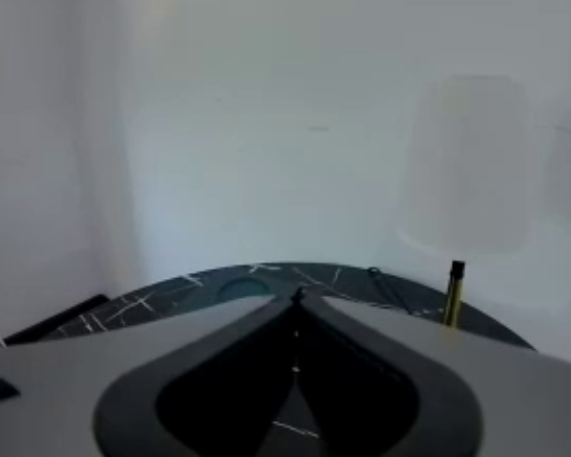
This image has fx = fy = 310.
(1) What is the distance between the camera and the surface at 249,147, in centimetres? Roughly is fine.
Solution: 72 centimetres
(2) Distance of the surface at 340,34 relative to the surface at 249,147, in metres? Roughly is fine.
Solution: 0.33 metres
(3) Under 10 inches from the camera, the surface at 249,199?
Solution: no
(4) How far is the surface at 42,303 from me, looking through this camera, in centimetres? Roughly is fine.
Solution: 135 centimetres
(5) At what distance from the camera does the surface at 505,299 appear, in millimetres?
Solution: 527 millimetres
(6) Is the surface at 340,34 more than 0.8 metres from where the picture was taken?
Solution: no
